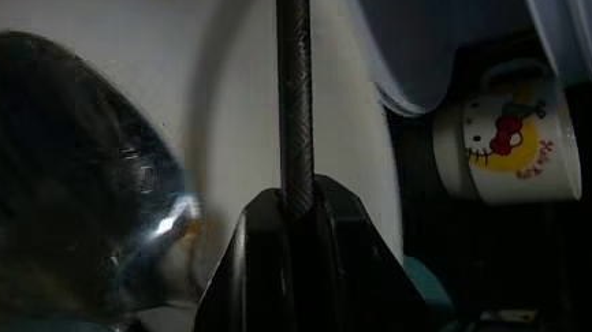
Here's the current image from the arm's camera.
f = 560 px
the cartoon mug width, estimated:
8.6 cm.
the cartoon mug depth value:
35.5 cm.
